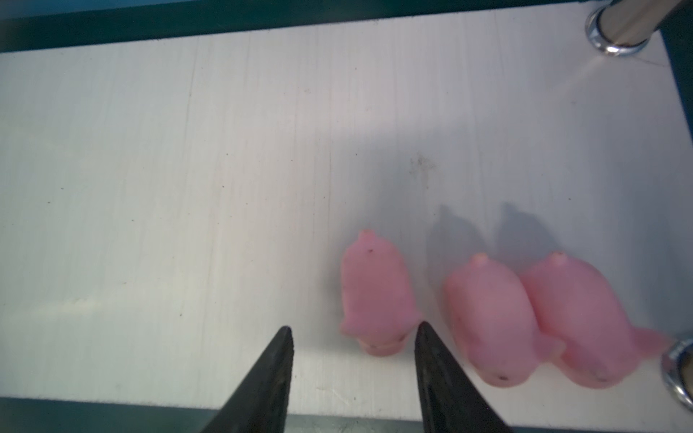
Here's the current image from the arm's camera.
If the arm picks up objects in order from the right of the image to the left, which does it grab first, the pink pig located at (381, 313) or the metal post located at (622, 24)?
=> the metal post
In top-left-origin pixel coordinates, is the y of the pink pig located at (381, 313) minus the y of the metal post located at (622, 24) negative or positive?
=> positive
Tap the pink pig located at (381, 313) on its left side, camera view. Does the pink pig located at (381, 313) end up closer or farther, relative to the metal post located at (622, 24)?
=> closer
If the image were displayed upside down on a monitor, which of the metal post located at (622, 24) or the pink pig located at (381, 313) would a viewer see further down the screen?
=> the metal post
